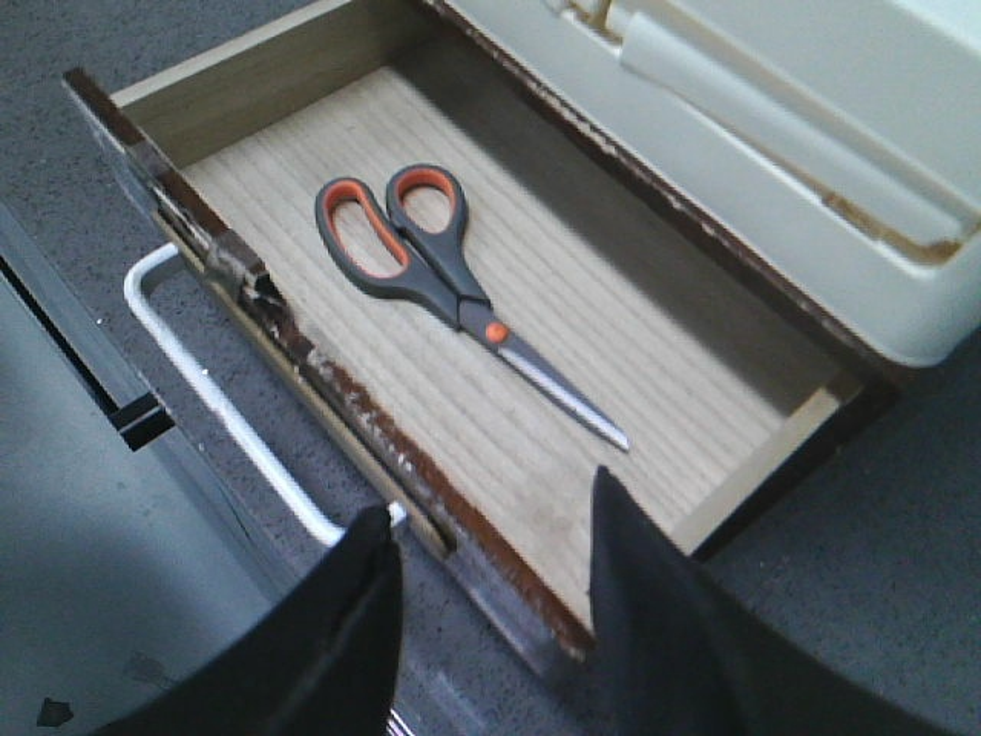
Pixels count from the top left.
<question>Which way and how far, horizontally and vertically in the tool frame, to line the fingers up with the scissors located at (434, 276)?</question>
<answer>Left: 29 mm; down: 23 mm</answer>
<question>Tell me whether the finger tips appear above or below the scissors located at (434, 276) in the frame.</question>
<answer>Below</answer>
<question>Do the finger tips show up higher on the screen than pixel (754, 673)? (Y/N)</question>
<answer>Y</answer>
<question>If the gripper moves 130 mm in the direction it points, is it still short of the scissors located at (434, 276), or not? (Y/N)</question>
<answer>Y</answer>
